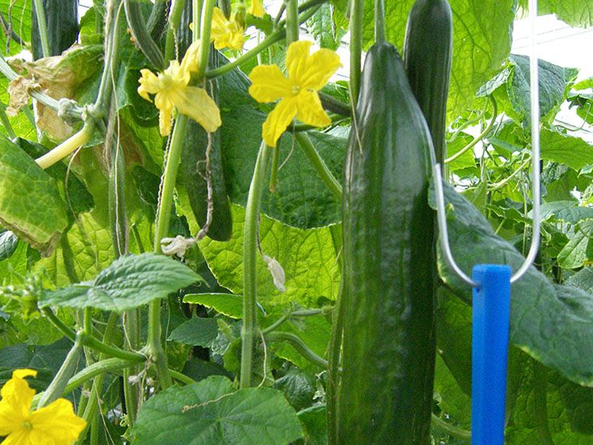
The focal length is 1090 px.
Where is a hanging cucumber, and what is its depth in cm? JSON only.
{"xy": [385, 324], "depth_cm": 63.3}
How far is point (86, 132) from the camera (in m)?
0.74
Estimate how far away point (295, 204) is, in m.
0.80
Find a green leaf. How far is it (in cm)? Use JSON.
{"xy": [553, 316], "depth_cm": 59.3}
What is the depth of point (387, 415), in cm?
63.9
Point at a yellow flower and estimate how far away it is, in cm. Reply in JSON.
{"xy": [29, 433], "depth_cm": 61.4}
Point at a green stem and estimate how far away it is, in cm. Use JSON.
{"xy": [252, 266], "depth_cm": 69.1}
